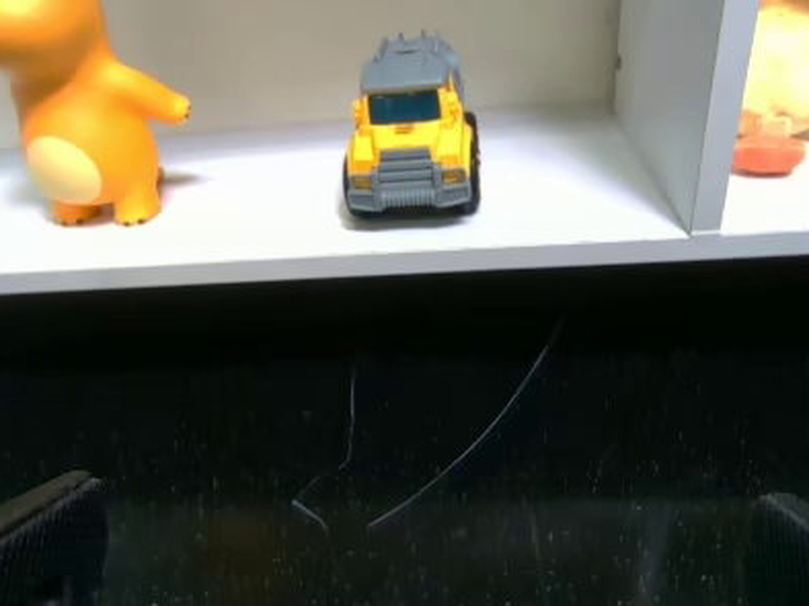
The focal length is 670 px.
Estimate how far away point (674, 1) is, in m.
0.295
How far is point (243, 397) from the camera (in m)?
0.371
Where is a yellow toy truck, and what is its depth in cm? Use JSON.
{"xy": [411, 159], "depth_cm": 29.5}
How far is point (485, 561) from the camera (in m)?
0.267
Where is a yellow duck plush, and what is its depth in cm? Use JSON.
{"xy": [795, 95], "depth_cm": 33.9}
